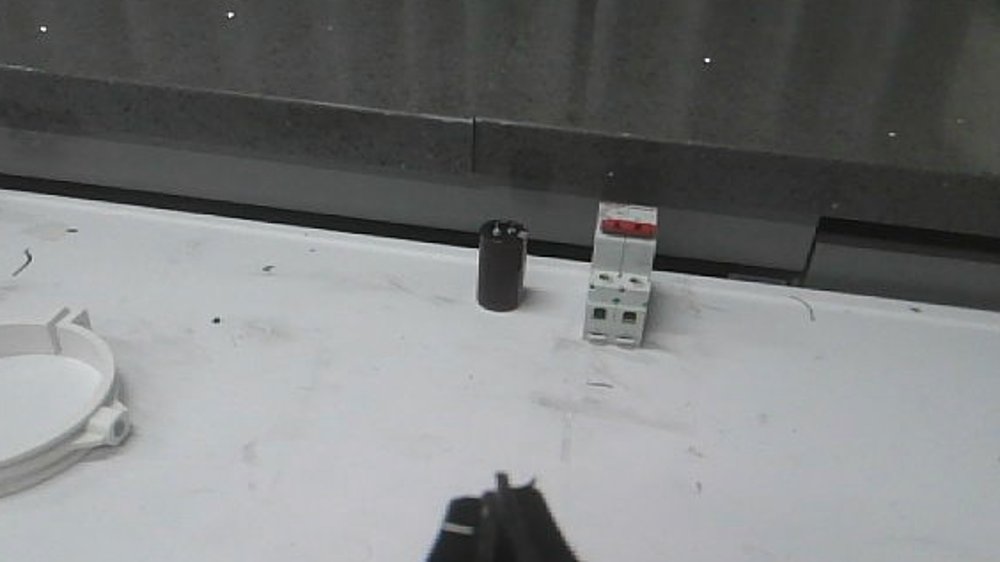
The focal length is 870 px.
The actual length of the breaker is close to 3 inches.
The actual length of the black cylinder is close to 2 inches.
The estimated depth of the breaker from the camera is 20 inches.
